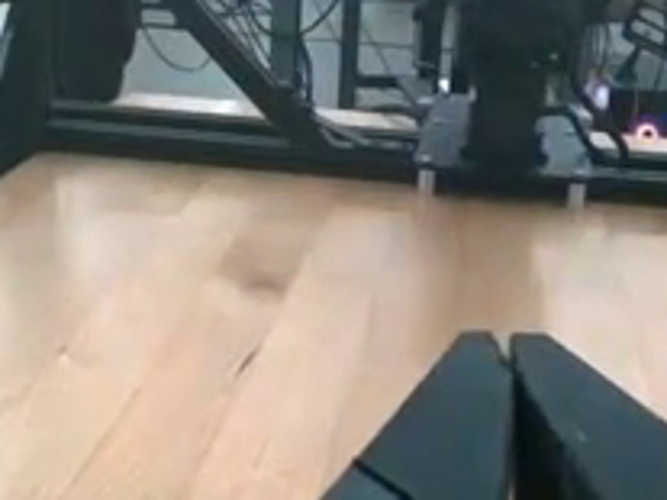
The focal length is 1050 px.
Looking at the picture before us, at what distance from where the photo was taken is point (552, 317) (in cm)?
56.4

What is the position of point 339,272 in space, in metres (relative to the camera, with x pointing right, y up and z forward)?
(0.005, -0.013, 0.610)

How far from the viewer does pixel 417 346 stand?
20.91 inches

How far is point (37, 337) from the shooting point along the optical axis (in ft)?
1.730

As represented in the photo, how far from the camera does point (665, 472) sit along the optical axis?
0.245 feet

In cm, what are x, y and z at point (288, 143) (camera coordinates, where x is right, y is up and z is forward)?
(-3.2, 8.0, 78.6)

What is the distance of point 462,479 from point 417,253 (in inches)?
22.55

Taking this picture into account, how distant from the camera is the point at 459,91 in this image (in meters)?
0.813

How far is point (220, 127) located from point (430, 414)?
0.745 metres

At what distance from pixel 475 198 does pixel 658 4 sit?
20.5 cm

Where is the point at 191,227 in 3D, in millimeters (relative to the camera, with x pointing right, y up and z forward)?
(-88, 14, 667)

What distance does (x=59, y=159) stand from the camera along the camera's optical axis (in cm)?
78.9

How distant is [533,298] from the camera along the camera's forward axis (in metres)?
0.590

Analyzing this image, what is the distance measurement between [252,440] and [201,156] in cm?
38.3

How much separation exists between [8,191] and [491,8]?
350 millimetres

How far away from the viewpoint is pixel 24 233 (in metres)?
0.652

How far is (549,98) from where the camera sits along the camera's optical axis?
74.6 cm

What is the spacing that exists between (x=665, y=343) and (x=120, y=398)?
0.277 m
